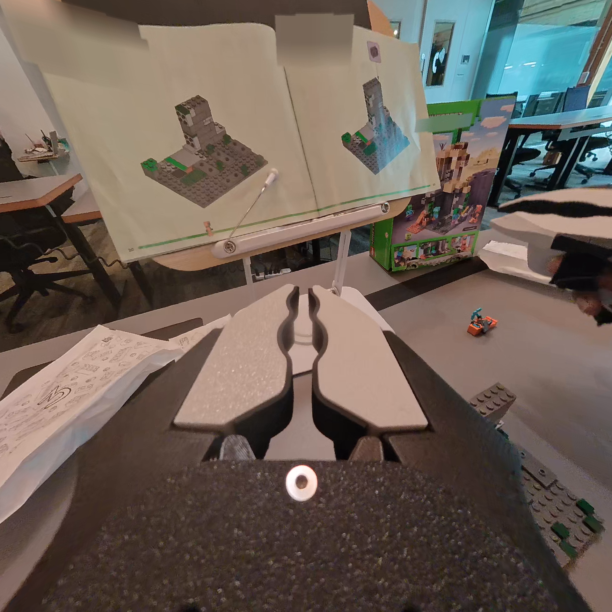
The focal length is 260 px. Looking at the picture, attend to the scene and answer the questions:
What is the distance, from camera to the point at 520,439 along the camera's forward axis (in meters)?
0.250

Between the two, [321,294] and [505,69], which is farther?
[505,69]

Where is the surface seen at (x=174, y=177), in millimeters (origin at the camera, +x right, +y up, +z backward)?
(-117, 115, -229)

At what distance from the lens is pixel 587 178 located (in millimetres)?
3293

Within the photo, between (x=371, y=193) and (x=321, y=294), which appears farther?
(x=371, y=193)

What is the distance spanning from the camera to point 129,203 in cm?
21.7

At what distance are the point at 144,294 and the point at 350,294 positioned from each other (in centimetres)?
181.4

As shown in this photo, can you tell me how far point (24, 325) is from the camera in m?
1.642

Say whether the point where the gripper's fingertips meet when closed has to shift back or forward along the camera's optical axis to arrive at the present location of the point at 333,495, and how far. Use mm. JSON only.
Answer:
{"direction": "back", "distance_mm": 96}

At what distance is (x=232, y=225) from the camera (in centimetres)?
25.3

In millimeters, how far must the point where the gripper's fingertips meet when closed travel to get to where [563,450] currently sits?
299

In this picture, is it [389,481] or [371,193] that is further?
[371,193]

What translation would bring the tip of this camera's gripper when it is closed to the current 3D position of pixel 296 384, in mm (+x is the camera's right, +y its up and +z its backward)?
(-11, -107, -174)

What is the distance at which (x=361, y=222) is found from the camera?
32.2 centimetres

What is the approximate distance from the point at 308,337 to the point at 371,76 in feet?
1.049

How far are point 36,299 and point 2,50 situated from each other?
2928 millimetres

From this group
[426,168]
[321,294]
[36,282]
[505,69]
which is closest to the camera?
[321,294]

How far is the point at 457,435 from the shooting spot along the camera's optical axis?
6.2 centimetres

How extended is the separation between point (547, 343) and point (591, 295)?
145mm

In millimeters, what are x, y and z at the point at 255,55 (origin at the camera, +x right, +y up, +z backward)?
(-47, 234, -240)

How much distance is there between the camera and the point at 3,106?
2.750m

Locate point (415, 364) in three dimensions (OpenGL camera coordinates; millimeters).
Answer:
(35, -19, -81)

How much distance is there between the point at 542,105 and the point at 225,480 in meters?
6.938

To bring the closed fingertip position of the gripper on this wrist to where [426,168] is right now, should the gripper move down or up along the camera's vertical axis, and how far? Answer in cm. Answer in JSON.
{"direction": "up", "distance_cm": 17.5}

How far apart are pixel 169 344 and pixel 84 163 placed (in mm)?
221

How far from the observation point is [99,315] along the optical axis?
1.678 m

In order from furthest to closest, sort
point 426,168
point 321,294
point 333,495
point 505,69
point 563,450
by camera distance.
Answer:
point 505,69 → point 426,168 → point 563,450 → point 321,294 → point 333,495
